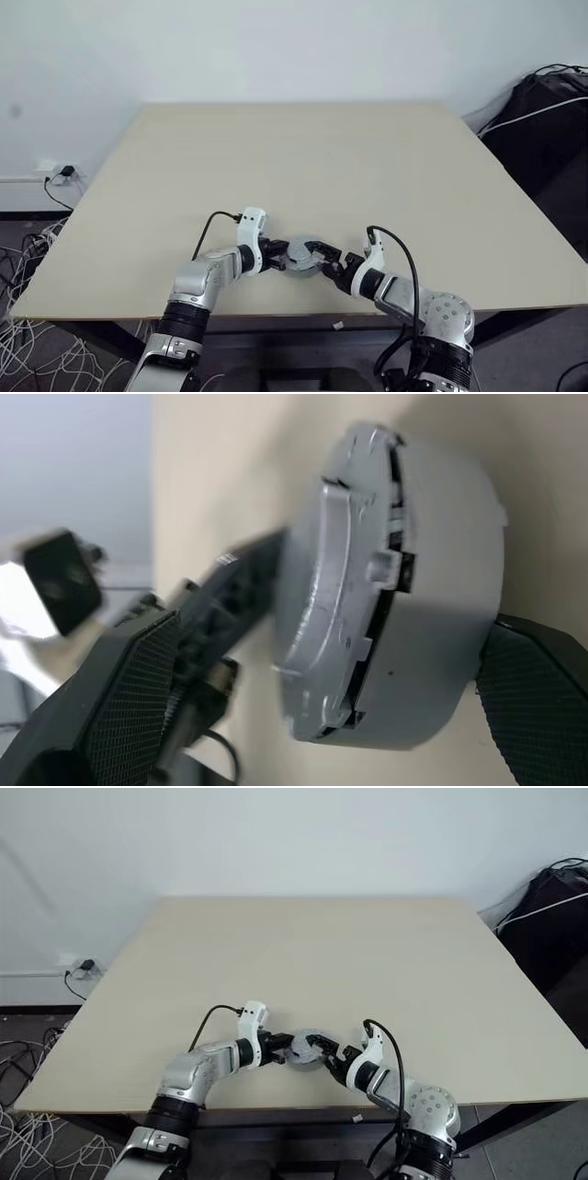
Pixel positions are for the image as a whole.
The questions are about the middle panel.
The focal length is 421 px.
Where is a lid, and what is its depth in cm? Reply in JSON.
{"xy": [323, 597], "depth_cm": 8.9}
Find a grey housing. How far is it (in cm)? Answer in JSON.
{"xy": [402, 589], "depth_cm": 7.9}
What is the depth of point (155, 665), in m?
0.083
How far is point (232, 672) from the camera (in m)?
0.190
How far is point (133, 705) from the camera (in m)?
0.072
